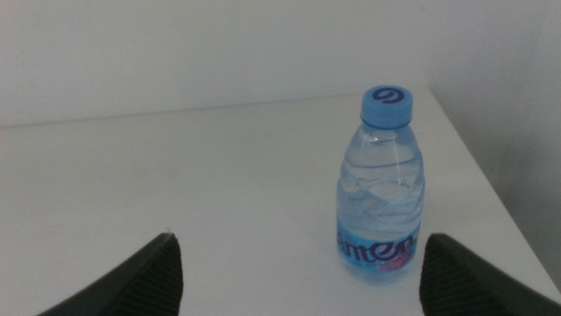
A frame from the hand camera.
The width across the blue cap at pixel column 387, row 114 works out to 1.2 in.
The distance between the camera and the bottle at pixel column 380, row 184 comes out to 10.9 in.
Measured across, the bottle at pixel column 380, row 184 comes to 2.4 in.
